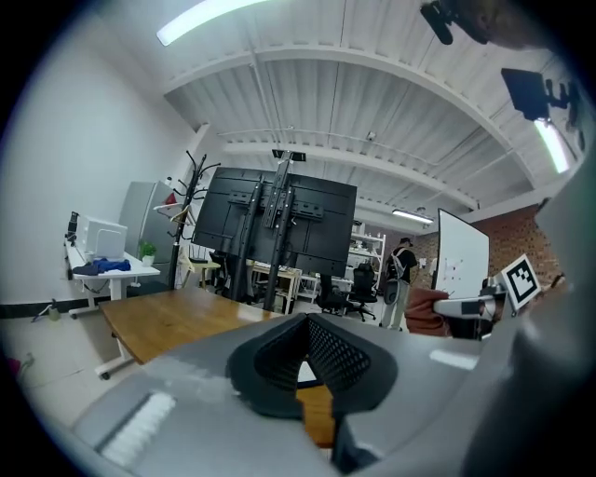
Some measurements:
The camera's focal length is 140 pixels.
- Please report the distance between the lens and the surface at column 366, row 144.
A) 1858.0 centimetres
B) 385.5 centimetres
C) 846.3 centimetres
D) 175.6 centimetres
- D
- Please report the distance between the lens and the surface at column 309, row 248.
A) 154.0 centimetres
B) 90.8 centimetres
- B
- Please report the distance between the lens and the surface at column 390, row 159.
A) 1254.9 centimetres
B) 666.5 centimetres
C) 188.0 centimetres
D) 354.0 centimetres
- C
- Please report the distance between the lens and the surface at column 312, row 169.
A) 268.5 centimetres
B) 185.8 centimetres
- A
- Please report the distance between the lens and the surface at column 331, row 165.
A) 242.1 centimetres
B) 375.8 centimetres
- A
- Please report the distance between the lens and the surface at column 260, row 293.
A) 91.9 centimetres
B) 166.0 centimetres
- B
